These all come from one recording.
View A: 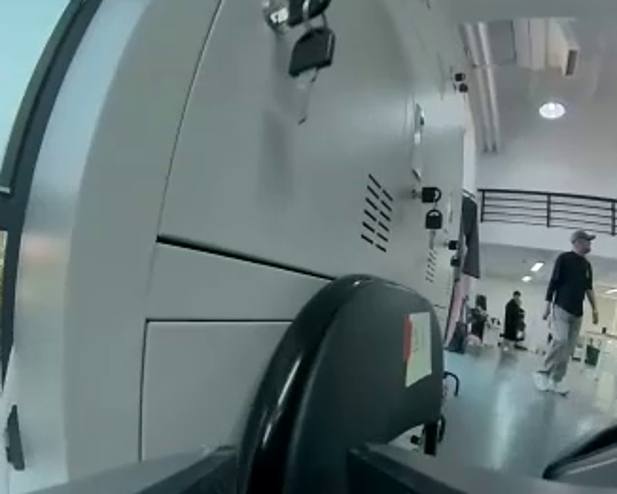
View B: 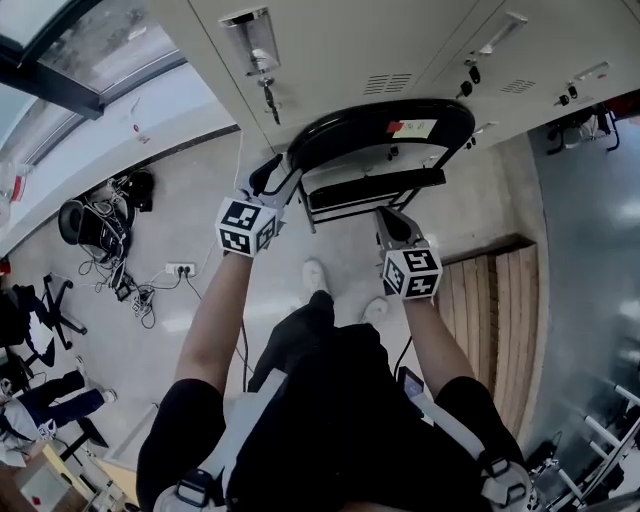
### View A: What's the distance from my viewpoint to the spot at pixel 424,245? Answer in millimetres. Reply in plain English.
The distance between the camera and the spot at pixel 424,245 comes out to 442 mm.

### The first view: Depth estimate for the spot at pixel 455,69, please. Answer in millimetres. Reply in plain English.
The spot at pixel 455,69 lies at roughly 725 mm from the camera.

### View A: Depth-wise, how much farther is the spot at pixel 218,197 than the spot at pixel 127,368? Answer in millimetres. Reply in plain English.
Relative to the camera, the spot at pixel 218,197 is deeper than the spot at pixel 127,368 by 36 mm.

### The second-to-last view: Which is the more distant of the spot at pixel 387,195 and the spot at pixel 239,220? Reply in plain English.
Between the spot at pixel 387,195 and the spot at pixel 239,220, the one lying at greater depth is the spot at pixel 387,195.

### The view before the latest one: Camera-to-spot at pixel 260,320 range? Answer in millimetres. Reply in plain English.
The camera is separated from the spot at pixel 260,320 by 140 mm.

